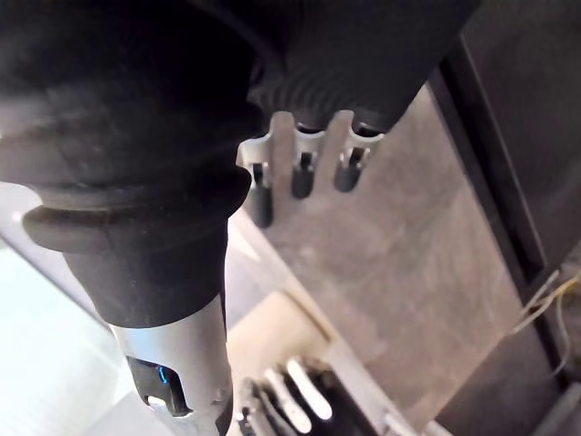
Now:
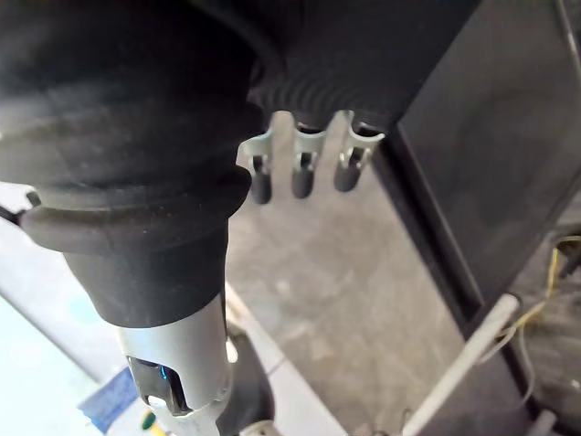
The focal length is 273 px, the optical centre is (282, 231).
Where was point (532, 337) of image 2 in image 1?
[568, 308]
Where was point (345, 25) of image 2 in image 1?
on the gripper
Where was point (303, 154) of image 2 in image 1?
on the gripper
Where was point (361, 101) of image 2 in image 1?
on the gripper
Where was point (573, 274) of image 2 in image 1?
out of view
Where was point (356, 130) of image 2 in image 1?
on the gripper
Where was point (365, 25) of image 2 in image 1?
on the gripper
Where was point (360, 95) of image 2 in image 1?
on the gripper
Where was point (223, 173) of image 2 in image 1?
on the gripper
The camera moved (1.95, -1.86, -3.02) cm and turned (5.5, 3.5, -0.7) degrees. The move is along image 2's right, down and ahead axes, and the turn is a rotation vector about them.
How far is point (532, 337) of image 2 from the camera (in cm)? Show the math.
Same point in image 1: (568, 308)
Lens distortion: too large to triangulate
Estimated depth ≈ 93.4 cm
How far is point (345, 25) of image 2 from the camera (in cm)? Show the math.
Same point in image 1: it moves with the camera, so can't triangulate
Estimated depth ≈ 6.2 cm
